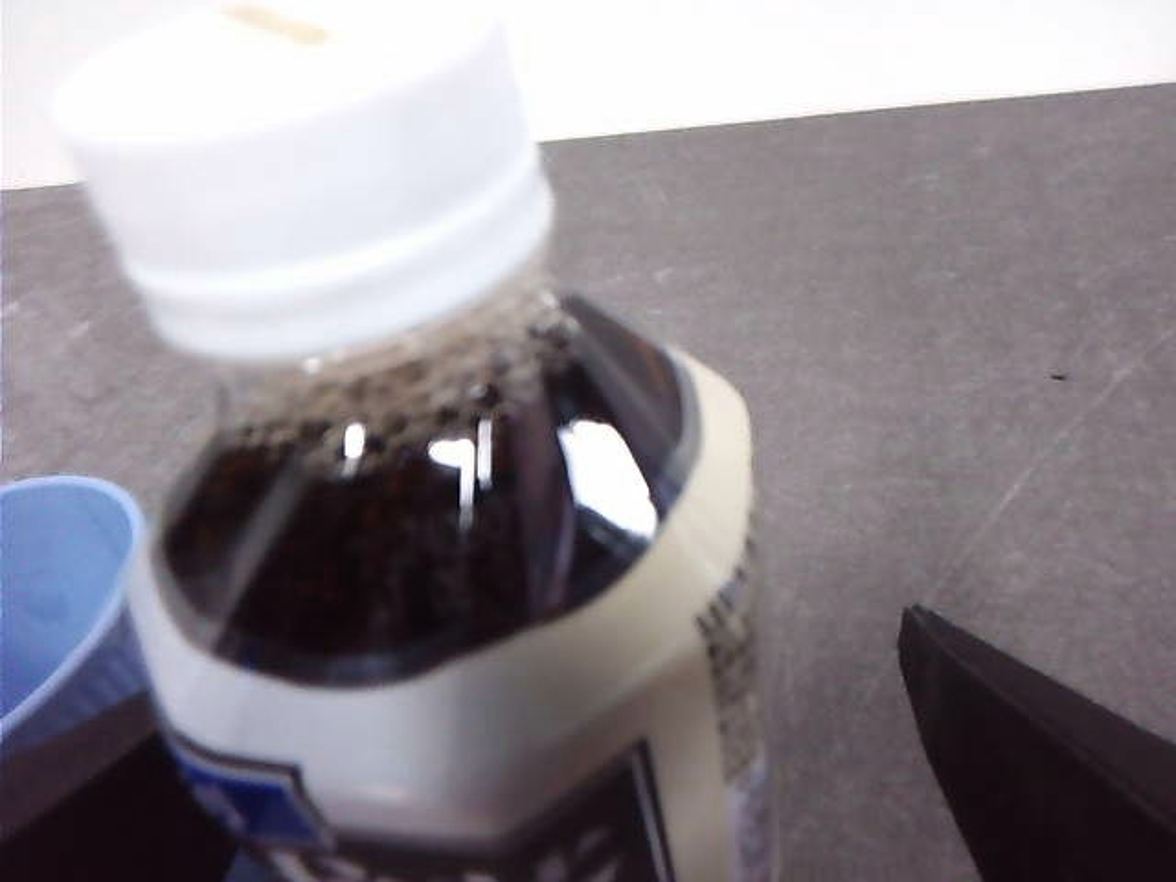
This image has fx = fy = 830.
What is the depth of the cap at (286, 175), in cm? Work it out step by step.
Actual span ≈ 3.9 cm
Edges: (107, 227), (520, 108)
Span in pixels = √((520 − 107)² + (227 − 108)²) = 430 px
Depth = focal length × actual span ÷ span in pixels = 830 × 3.9 ÷ 430 = 7.5 cm
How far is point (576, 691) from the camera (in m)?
0.068
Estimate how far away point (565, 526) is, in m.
0.074
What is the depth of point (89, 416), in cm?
41.6
